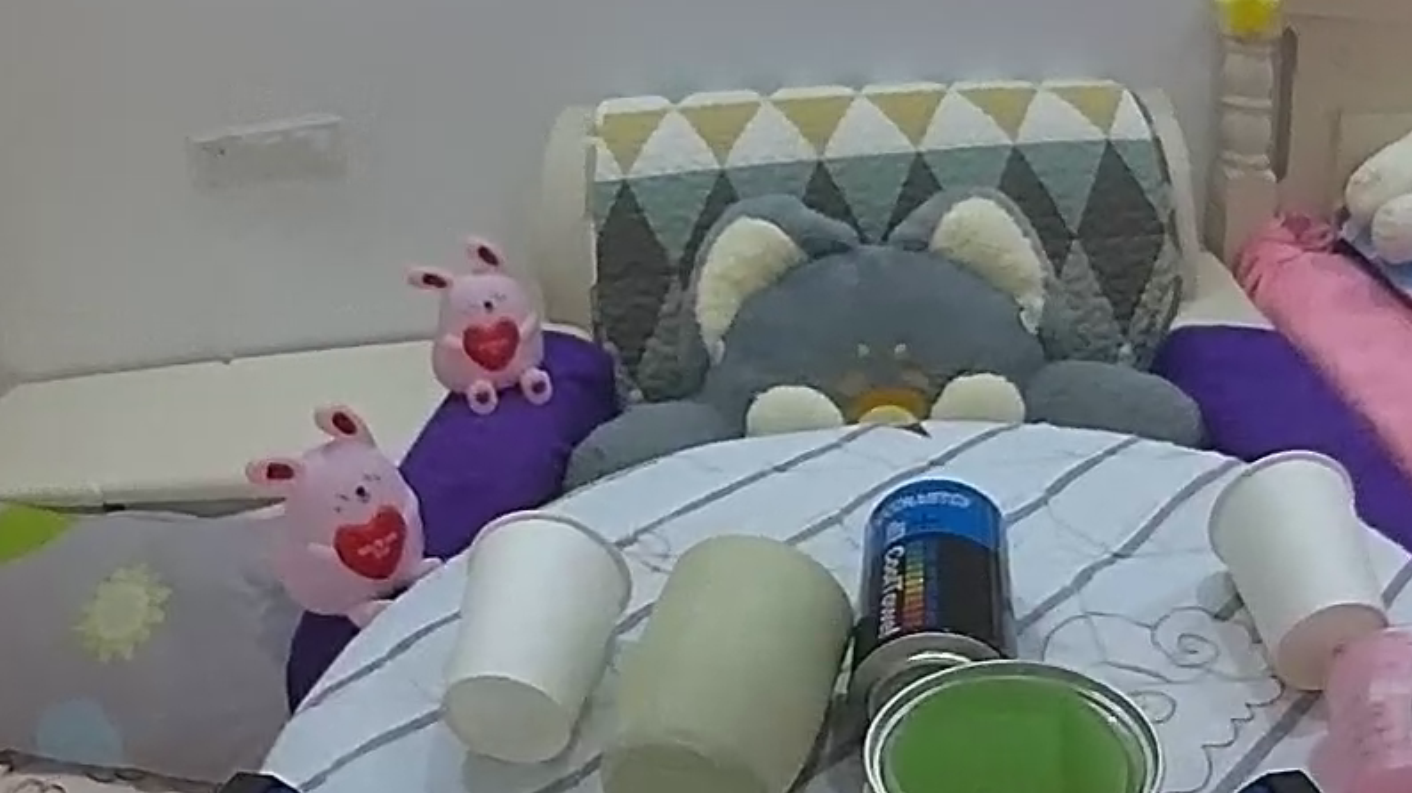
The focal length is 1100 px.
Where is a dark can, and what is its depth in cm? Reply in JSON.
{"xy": [939, 584], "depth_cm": 40.4}
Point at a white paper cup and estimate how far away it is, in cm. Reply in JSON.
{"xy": [543, 600], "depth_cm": 42.1}
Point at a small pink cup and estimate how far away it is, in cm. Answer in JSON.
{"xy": [1403, 760], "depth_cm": 30.4}
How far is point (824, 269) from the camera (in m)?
1.074
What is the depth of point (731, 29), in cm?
125.2
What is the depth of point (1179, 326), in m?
1.111
